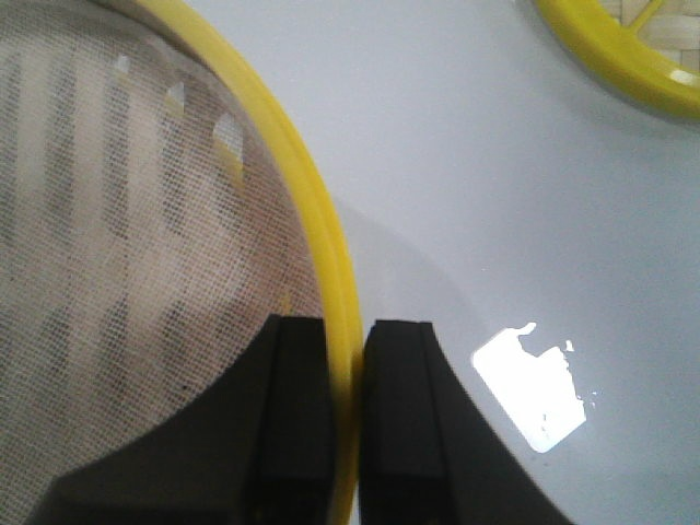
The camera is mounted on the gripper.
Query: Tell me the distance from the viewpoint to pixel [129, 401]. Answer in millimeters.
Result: 141
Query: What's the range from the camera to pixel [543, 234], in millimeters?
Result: 261
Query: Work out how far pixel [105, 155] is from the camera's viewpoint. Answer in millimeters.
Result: 146
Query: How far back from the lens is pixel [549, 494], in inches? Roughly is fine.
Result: 10
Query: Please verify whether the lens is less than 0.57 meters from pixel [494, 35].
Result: yep
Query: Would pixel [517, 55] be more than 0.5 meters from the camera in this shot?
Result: nope
